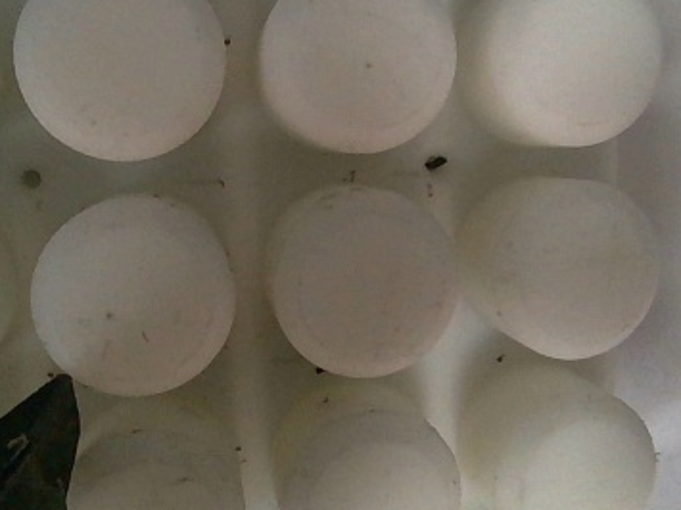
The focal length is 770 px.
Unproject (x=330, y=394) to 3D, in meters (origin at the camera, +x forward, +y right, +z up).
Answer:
(0.117, -0.002, -0.021)

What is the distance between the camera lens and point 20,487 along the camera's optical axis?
81 mm

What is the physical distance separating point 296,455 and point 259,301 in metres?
0.023

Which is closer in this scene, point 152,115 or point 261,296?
point 152,115

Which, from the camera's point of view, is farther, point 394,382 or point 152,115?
point 394,382

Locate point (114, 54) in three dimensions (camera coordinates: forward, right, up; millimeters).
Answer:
(91, -28, 24)

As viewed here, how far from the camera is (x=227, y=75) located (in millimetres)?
111

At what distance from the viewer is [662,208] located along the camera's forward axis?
136 mm

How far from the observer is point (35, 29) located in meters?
0.090

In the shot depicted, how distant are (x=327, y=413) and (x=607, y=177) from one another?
0.062m

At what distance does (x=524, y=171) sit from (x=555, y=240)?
0.017 metres

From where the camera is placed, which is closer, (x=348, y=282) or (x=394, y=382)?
(x=348, y=282)

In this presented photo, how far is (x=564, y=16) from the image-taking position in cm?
10.4

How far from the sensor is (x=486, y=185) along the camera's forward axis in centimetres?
12.1

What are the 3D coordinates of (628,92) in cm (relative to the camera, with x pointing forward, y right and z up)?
(10.7, 4.0, 2.3)

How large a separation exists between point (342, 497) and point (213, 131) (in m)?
0.055

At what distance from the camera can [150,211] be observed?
9.6 cm

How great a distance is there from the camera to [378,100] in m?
0.099

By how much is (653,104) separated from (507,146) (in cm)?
3.2

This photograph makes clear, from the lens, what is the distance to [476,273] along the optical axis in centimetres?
11.5

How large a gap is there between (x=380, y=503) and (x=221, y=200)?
4.9 cm
